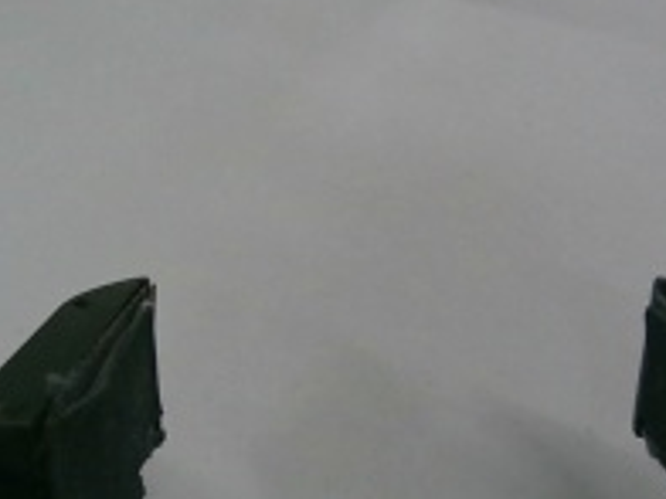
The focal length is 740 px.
(1) Which one is closer up, the surface at (599, 157) or the surface at (545, 18)?
Solution: the surface at (599, 157)
(2) For this image, determine the depth of the surface at (113, 351). (in m)
Solution: 0.078 m
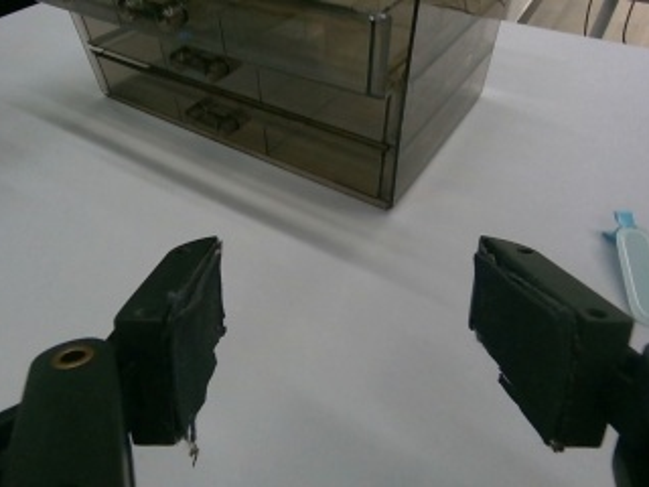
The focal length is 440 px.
(3) Which one is closer up, the surface at (609, 341) or the surface at (453, 224)?
Solution: the surface at (609, 341)
(4) For this image, determine the depth of the surface at (169, 222). (in m)
Solution: 0.228 m
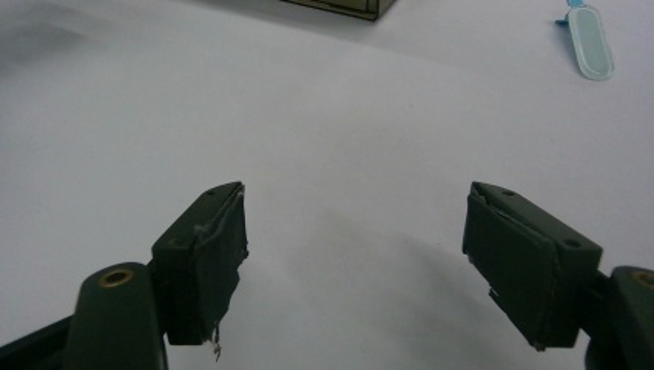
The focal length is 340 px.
(5) Which one is closer up, the surface at (370, 153) or the surface at (64, 51)?
Solution: the surface at (370, 153)
(6) For this image, determine the depth of the surface at (358, 43). (in m)
Solution: 0.195 m
